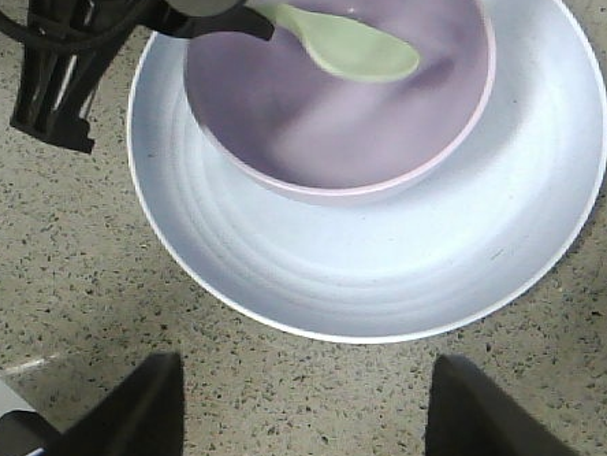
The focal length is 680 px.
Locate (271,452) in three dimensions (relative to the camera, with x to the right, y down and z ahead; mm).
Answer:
(-14, 99, 297)

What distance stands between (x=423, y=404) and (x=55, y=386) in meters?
0.168

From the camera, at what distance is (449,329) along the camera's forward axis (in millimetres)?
283

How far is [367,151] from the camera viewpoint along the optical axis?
1.082 ft

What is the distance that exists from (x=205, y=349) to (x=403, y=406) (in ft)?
0.309

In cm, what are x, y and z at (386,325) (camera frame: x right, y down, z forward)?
(3.6, 4.2, 28.9)

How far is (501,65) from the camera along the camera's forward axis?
346 millimetres

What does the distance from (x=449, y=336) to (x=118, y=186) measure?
18.0 cm

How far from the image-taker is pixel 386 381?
11.97 inches

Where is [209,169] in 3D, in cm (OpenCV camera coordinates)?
(-4.6, -2.9, 33.5)

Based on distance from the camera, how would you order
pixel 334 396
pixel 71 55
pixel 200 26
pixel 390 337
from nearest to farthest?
pixel 71 55 → pixel 200 26 → pixel 390 337 → pixel 334 396

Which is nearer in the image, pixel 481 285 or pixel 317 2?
pixel 481 285

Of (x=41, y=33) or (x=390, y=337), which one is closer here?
(x=41, y=33)

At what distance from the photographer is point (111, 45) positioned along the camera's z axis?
0.216 meters

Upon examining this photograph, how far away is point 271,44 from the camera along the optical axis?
339mm

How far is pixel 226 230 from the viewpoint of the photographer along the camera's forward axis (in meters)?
0.321

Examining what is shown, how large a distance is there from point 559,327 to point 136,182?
205 millimetres

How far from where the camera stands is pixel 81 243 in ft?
1.105

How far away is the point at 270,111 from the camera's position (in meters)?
0.337

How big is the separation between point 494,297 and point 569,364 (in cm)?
5.0

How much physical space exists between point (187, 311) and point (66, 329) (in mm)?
58

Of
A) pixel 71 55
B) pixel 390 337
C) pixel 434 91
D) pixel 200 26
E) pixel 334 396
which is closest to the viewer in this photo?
pixel 71 55

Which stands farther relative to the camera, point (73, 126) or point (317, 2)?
point (317, 2)
